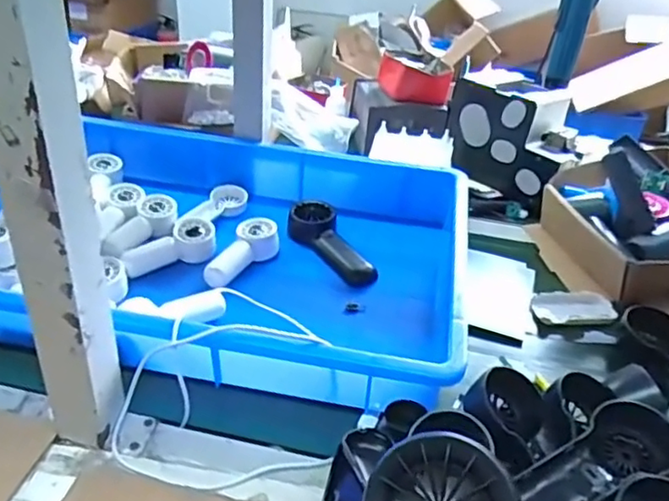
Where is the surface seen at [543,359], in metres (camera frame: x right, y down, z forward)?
(0.219, 0.115, 0.654)

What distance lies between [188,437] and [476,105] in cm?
62.6

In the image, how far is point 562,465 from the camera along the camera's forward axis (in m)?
0.44

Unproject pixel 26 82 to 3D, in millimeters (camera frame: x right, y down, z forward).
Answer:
(-171, -94, 342)

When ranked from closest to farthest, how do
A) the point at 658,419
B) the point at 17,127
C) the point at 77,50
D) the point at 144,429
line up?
the point at 17,127, the point at 658,419, the point at 144,429, the point at 77,50

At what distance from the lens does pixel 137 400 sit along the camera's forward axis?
0.53 metres

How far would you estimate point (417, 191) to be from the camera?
0.81m

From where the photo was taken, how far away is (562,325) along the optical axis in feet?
2.25

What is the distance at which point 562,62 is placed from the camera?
964mm

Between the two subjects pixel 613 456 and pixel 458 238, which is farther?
pixel 458 238

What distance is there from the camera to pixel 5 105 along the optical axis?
0.35 m

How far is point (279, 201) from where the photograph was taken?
85.6cm

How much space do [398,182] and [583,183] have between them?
262mm

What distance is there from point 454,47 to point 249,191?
1966 millimetres

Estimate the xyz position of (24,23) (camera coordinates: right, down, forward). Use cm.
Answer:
(-16.4, -12.0, 32.4)

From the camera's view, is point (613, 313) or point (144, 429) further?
point (613, 313)

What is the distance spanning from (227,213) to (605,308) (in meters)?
0.47

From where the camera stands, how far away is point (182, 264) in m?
0.72

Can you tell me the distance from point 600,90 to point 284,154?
208.1 centimetres

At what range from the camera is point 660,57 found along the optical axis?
2381 mm

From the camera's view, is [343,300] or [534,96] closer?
[343,300]

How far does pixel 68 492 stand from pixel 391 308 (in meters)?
0.36

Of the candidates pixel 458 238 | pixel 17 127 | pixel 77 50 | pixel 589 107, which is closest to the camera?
pixel 17 127
